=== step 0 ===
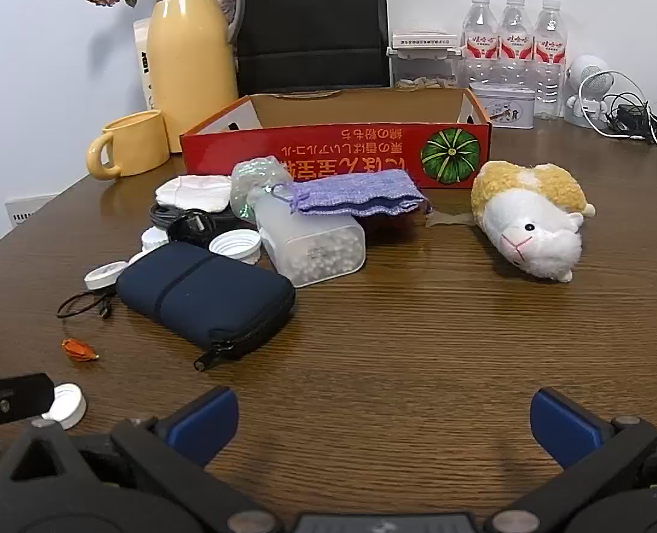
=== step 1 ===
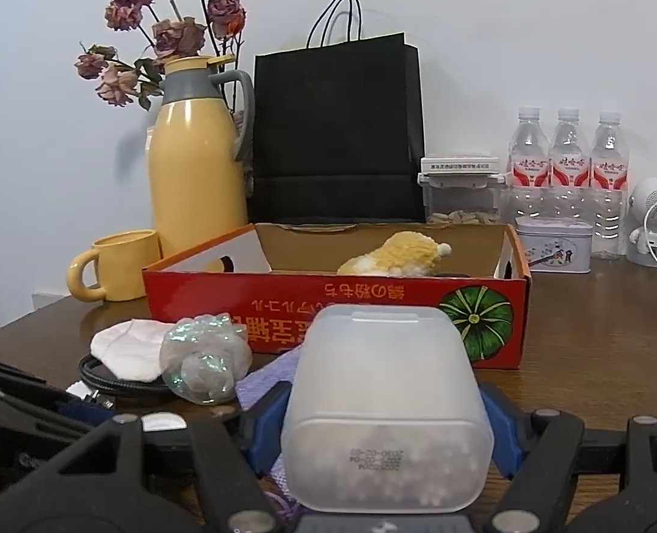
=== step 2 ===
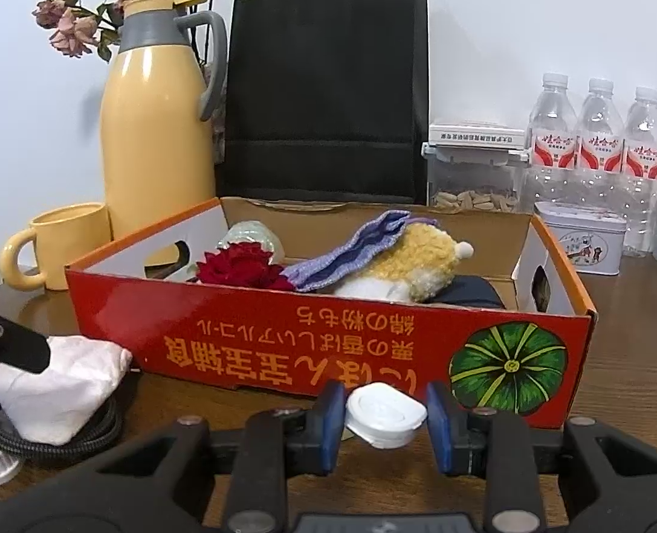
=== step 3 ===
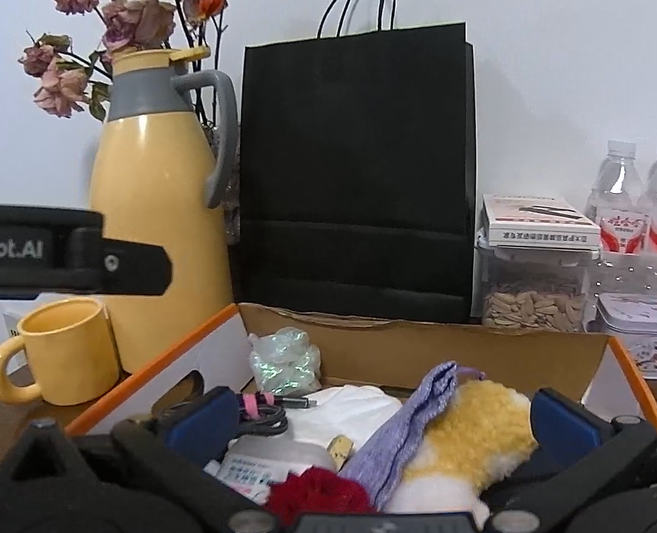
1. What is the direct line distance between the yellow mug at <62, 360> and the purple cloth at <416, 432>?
12.7 inches
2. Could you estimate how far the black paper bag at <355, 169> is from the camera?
17.4 inches
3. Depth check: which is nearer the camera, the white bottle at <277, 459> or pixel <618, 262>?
The white bottle at <277, 459>
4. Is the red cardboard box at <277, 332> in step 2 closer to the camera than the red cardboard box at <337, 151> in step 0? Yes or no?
Yes
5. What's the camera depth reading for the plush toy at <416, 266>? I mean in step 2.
11.4 inches
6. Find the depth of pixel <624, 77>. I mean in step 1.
21.3 inches
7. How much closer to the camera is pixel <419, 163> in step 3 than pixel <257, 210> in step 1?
11.8 inches
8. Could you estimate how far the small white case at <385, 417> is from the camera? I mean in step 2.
5.1 inches
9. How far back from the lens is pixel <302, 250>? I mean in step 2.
18.4 inches
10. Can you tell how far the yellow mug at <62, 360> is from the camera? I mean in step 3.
13.9 inches
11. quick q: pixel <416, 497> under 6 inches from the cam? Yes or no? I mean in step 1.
Yes
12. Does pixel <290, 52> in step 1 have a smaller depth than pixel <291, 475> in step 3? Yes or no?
No
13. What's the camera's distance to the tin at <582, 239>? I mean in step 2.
16.8 inches
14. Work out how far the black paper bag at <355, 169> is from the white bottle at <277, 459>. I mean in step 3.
11.7 inches
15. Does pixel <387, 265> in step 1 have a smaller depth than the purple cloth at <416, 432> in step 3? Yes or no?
No
